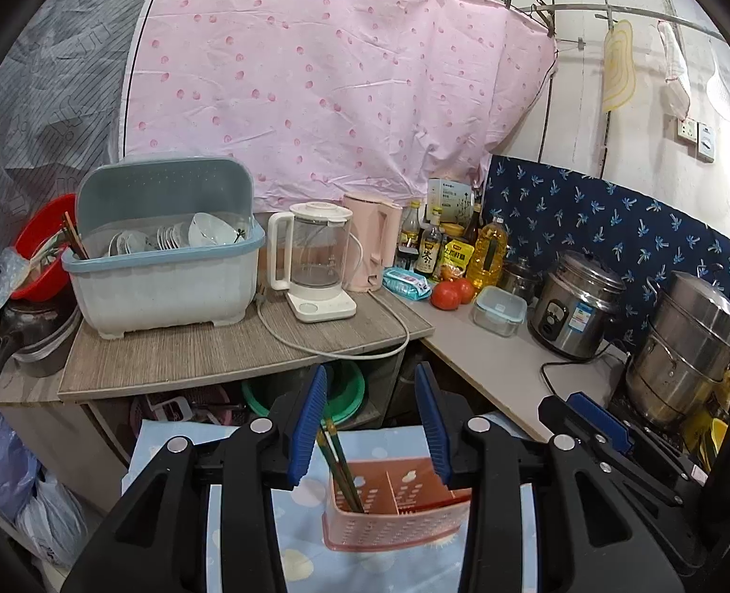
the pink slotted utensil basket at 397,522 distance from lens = 211 millimetres.
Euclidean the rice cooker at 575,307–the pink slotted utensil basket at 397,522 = 660 millimetres.
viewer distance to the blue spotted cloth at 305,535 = 266 millimetres.
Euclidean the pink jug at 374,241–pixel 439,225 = 450 millimetres.
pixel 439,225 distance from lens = 1044 millimetres.
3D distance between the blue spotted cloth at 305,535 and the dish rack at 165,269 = 438 millimetres.
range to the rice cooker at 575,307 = 599 millimetres.
